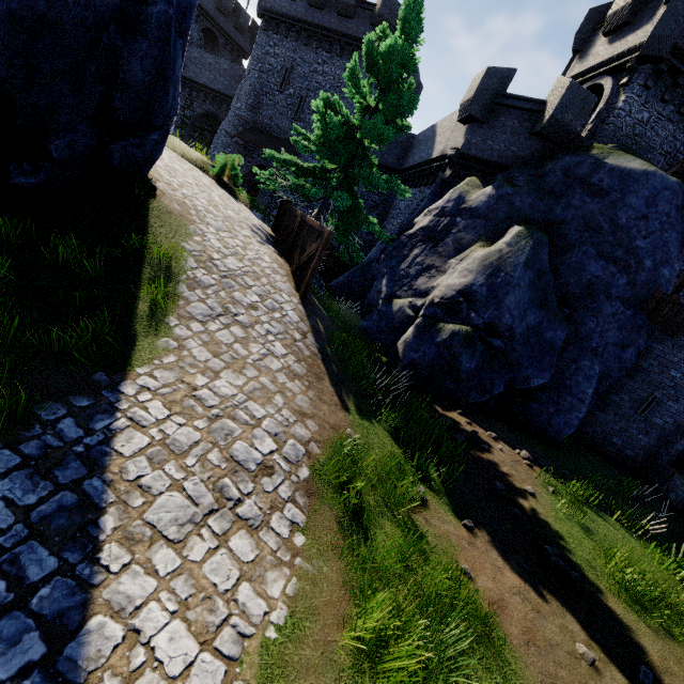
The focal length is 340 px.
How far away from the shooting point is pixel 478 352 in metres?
10.6

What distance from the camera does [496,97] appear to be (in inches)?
574

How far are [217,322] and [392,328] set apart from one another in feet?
23.4

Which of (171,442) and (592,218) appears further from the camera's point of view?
(592,218)

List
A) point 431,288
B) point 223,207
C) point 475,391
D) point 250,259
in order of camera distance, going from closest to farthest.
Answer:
point 250,259 < point 475,391 < point 223,207 < point 431,288

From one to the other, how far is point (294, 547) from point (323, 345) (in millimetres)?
4888

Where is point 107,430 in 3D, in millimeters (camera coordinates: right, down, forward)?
(-2797, 1051, 4078)

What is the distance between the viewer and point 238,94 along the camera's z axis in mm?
27859

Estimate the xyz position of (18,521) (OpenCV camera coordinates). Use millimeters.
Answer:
(-2823, 1563, 2986)

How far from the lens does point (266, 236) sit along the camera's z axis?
39.7 ft

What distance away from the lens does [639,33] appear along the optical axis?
13.6 m

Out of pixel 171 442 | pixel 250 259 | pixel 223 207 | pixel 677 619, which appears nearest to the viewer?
pixel 171 442

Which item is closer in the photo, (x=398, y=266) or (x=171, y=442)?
(x=171, y=442)

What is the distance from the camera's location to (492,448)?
8.66m

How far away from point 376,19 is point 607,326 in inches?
984

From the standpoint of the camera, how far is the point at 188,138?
114 feet

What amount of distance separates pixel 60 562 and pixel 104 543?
32cm

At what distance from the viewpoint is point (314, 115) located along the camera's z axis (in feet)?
38.4

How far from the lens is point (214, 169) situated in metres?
15.6

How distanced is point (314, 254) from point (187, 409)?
5.82 metres

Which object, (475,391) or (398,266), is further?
(398,266)

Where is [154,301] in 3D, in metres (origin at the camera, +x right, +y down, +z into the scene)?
(-3.46, -0.74, 6.30)

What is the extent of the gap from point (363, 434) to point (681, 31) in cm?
1879
